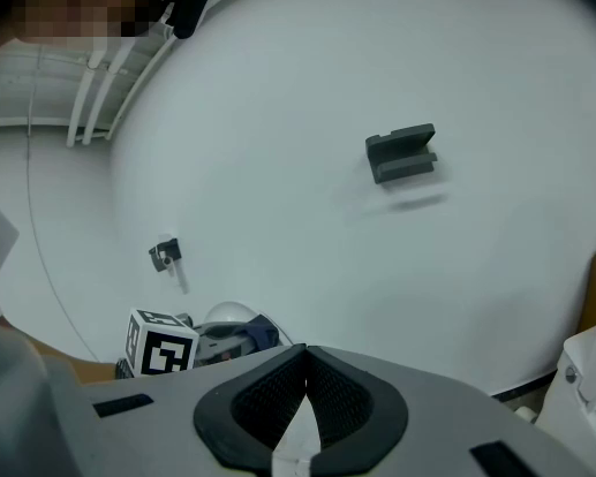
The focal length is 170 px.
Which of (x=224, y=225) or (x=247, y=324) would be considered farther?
(x=224, y=225)

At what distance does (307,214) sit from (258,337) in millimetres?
387

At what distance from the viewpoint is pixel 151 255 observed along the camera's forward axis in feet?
2.593

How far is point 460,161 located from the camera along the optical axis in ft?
1.154

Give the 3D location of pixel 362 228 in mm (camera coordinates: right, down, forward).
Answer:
(184, -30, 481)

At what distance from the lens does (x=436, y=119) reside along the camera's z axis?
361mm

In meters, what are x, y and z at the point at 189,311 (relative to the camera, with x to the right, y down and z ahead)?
(-0.644, 0.412, 0.882)

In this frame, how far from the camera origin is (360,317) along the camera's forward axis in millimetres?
507

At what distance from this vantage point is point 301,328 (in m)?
0.598

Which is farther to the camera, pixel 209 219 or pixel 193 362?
pixel 209 219

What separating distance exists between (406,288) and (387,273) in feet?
0.242

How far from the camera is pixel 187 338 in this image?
0.156m

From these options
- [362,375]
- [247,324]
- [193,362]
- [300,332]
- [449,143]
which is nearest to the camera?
[362,375]

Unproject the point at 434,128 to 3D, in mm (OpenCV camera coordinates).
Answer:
(303, -263, 305)

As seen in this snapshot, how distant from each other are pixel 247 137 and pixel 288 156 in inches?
7.67

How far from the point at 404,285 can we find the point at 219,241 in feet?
2.292

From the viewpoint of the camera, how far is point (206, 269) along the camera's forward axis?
757 mm

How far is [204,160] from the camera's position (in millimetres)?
689

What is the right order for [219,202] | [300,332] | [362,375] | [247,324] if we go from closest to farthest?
[362,375] < [247,324] < [300,332] < [219,202]

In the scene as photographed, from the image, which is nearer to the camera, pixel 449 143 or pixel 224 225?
pixel 449 143

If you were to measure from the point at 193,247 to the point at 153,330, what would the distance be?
73.7 centimetres

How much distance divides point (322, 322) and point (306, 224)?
34.4 cm

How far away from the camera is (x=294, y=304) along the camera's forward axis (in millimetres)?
596
